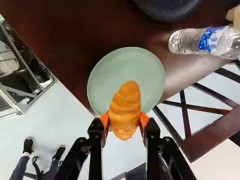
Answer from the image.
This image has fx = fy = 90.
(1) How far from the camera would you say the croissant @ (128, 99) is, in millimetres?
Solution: Roughly 149 millimetres.
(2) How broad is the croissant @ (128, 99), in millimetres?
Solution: Roughly 57 millimetres.
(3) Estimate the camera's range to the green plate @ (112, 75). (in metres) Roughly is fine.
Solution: Roughly 0.26 metres.
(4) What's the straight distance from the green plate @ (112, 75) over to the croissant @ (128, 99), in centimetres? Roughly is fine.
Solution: Roughly 14 centimetres.
